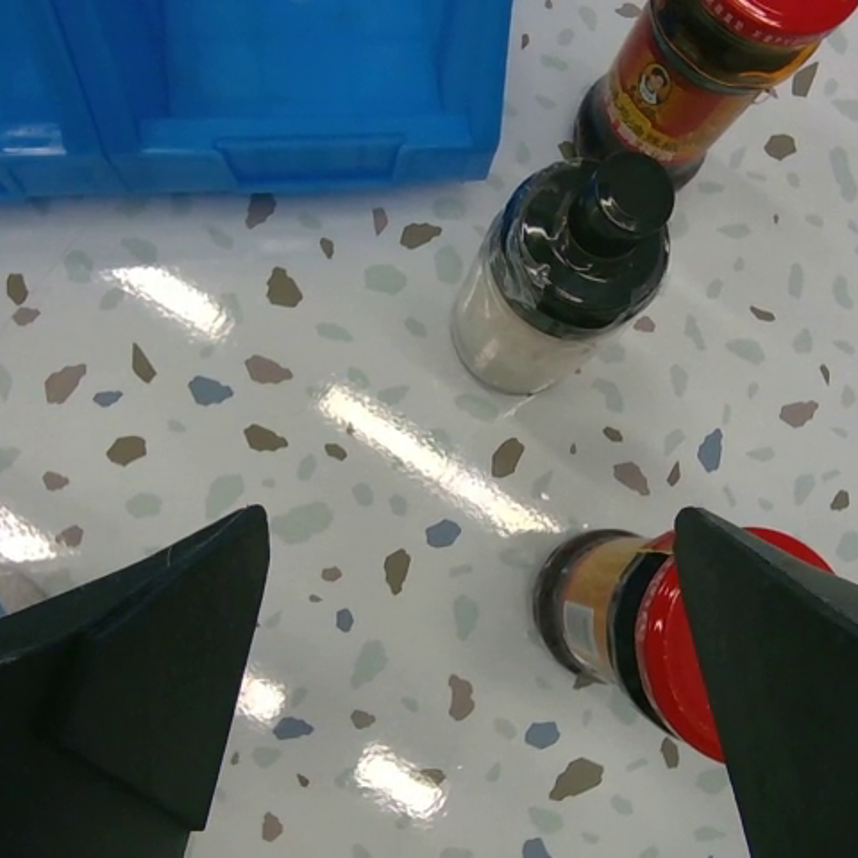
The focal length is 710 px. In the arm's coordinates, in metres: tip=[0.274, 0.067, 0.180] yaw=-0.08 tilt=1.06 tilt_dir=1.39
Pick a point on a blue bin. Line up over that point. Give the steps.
Blue bin: at (20, 97)
Where the gripper would land: (409, 546)
Error right in the image: about -0.176 m
Error up in the image: about 0.196 m
Image right, in the arm's axes = (cos(yaw), sin(yaw)) = (cos(-0.08), sin(-0.08)) = (0.997, -0.080)
Image up, in the arm's axes = (-sin(yaw), cos(yaw)) = (0.080, 0.997)
Move = error right * image right + error up * image up = -0.176 * (0.997, -0.080) + 0.196 * (0.080, 0.997) = (-0.160, 0.209) m
New position = tip + move = (0.274, 0.067) + (-0.160, 0.209) = (0.114, 0.276) m
Distance to move = sqrt((-0.160)^2 + 0.209^2) = 0.263 m
Already lined up (within 0.02 m)? 0.263 >= 0.02, so no
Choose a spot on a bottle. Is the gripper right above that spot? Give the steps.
Bottle: at (572, 260)
Where the gripper would land: (409, 546)
Error right in the image: about 0.041 m
Error up in the image: about 0.086 m
Image right, in the arm's axes = (cos(yaw), sin(yaw)) = (cos(-0.08), sin(-0.08)) = (0.997, -0.080)
Image up, in the arm's axes = (-sin(yaw), cos(yaw)) = (0.080, 0.997)
Move = error right * image right + error up * image up = 0.041 * (0.997, -0.080) + 0.086 * (0.080, 0.997) = (0.048, 0.082) m
New position = tip + move = (0.274, 0.067) + (0.048, 0.082) = (0.322, 0.149) m
Distance to move = sqrt(0.048^2 + 0.082^2) = 0.095 m
Lined up (within 0.02 m)? 0.095 >= 0.02, so no
